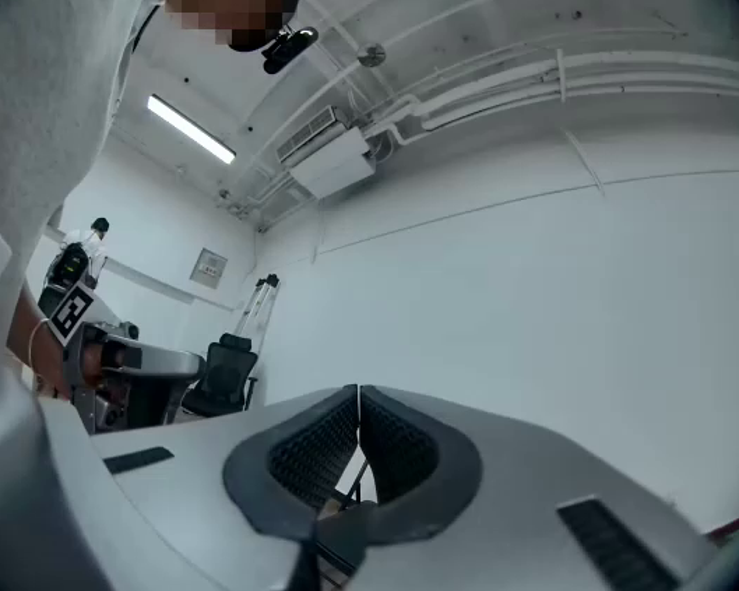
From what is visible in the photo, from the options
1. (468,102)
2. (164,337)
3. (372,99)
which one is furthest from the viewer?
(164,337)

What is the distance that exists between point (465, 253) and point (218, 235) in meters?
3.54

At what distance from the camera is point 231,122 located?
1.71 meters

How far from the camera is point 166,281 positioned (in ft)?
7.42

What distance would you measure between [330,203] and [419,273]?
1.72 metres

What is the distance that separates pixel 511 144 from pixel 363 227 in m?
1.50

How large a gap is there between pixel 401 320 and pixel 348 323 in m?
0.47

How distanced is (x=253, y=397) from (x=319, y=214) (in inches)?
94.06

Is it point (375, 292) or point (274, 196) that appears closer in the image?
point (375, 292)

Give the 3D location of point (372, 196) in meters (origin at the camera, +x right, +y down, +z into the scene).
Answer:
(0.038, -1.043, 2.082)

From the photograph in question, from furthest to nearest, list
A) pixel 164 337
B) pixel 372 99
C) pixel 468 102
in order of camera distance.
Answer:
pixel 164 337 → pixel 372 99 → pixel 468 102

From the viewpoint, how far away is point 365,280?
1.73 meters

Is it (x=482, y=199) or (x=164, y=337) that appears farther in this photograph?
(x=164, y=337)

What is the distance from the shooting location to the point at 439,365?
3.840 feet

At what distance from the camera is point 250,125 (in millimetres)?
1783

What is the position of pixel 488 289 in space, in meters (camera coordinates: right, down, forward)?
(0.684, -0.025, 1.141)

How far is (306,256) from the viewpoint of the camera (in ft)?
7.89

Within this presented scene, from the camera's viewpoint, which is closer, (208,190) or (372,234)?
(372,234)

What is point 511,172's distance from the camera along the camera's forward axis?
1.24 metres

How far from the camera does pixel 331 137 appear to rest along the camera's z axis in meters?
1.60

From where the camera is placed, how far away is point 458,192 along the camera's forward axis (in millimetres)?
1473

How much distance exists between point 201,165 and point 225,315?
2321mm

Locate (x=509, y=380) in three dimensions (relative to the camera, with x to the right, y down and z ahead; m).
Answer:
(0.695, 0.430, 0.928)
